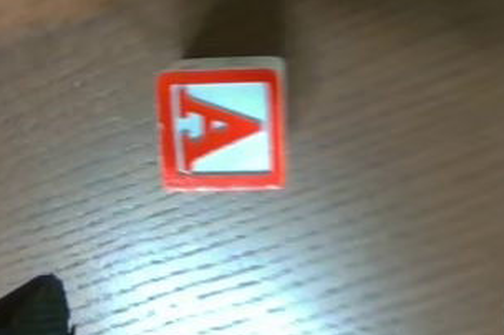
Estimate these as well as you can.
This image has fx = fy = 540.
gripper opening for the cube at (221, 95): 2.9cm
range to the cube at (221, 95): 12.6cm
